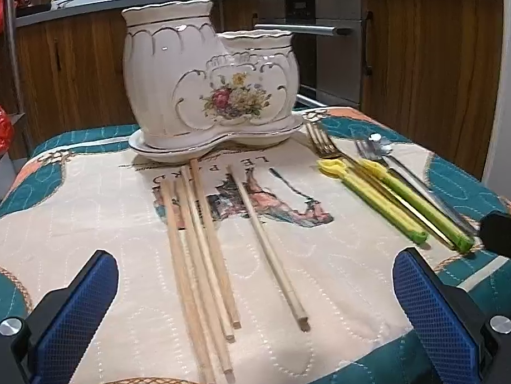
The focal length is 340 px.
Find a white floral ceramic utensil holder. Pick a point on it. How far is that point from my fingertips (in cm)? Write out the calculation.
Where the fingertips would meet: at (252, 249), depth ≈ 13.1 cm
White floral ceramic utensil holder: at (210, 78), depth ≈ 29.6 cm
Ahead = object depth - fingertip depth = 29.6 - 13.1 = 16.5 cm
Right of the fingertips ≈ -3.8 cm
Down from the fingertips ≈ -10.6 cm
Distance = sqrt(ahead^2 + right^2 + down^2) = sqrt(16.5^2 + (-3.8)^2 + (-10.6)^2) = 20.0 cm
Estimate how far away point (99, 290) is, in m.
0.096
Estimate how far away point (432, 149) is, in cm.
62.3
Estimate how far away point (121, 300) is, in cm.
16.4
